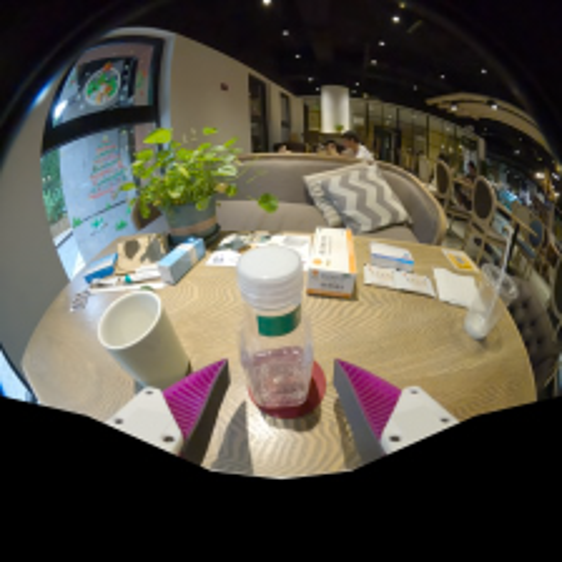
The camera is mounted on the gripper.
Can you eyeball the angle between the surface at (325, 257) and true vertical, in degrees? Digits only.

89

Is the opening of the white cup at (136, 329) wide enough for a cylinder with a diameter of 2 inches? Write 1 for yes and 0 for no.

1

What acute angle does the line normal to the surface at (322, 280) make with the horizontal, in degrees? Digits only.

2

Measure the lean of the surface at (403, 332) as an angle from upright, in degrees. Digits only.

90

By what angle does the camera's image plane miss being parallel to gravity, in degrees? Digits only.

38

